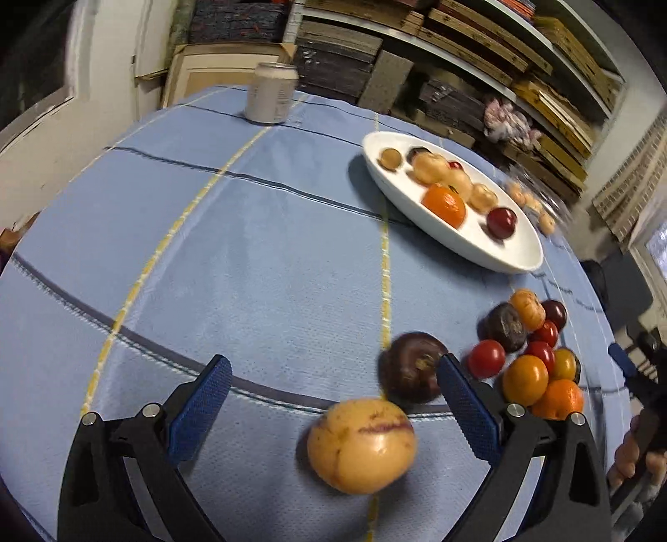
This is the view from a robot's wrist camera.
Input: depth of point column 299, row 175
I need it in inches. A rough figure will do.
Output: ~9 inches
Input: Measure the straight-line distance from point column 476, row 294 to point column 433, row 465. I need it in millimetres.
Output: ~150 millimetres
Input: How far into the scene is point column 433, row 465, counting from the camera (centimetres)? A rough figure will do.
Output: ~11 centimetres
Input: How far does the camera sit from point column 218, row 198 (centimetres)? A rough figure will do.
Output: ~19 centimetres
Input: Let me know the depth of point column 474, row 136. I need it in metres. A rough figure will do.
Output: ~1.06 metres
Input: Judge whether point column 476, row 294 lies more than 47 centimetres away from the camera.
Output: no
